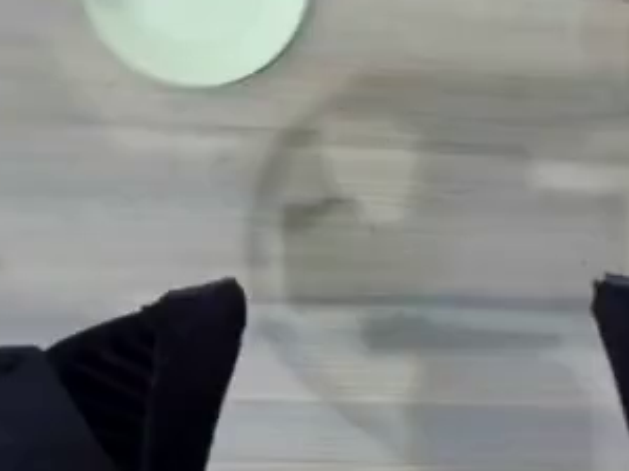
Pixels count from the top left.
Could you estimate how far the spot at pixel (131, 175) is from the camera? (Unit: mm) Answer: About 424 millimetres.
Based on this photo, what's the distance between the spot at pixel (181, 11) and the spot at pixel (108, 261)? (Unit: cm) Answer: About 13.8 centimetres.
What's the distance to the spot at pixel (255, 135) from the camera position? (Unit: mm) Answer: About 421 millimetres.
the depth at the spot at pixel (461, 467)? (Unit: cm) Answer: About 44.3 centimetres.
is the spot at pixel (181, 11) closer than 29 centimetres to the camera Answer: No.
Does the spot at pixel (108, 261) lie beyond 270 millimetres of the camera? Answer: Yes.
